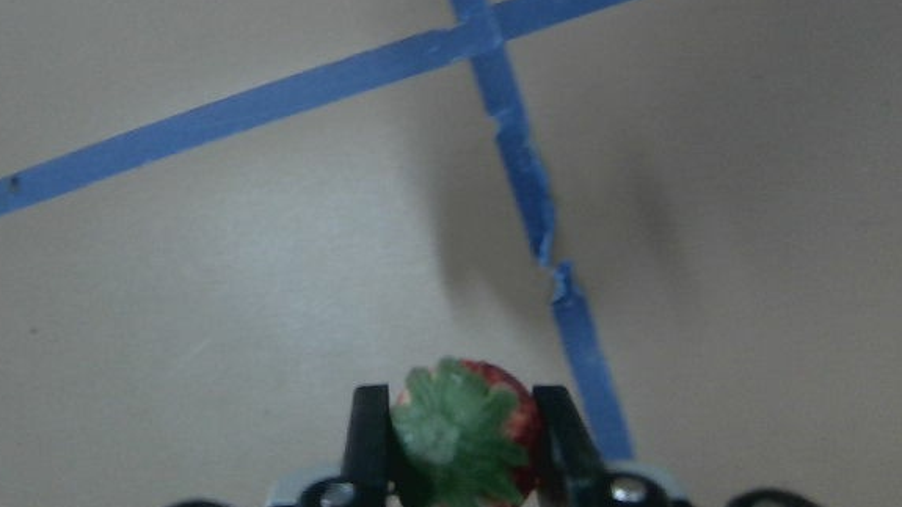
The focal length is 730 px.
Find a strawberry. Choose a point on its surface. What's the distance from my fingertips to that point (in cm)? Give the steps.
Where the fingertips would meet: pixel (460, 431), depth: about 16.0 cm
Strawberry: pixel (468, 426), depth: about 13.5 cm
Forward = object depth - fingertip depth = 13.5 - 16.0 = -2.5 cm
Right of the fingertips: about -0.1 cm
Down from the fingertips: about -1.0 cm
Total distance = sqrt(forward^2 + right^2 + down^2) = sqrt((-2.5)^2 + (-0.1)^2 + (-1.0)^2) = 2.7 cm
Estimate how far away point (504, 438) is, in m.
0.136
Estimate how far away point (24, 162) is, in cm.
20.4
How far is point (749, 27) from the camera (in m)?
0.177
